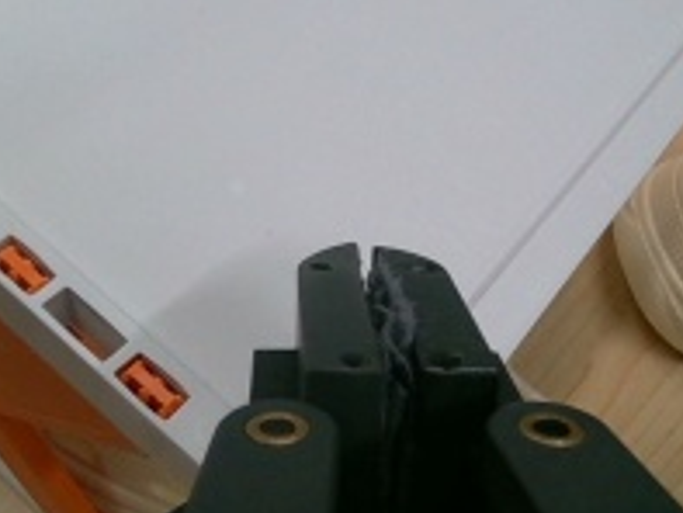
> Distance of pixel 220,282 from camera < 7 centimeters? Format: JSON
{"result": false}
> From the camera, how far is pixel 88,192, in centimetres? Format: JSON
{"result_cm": 11.6}
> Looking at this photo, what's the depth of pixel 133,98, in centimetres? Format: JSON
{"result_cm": 12.9}
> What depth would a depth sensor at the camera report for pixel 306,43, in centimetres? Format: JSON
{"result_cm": 14.6}
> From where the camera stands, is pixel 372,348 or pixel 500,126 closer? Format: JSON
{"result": "pixel 372,348"}
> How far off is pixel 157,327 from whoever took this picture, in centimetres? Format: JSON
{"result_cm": 10.7}
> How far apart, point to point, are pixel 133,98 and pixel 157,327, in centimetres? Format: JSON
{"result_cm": 4.4}
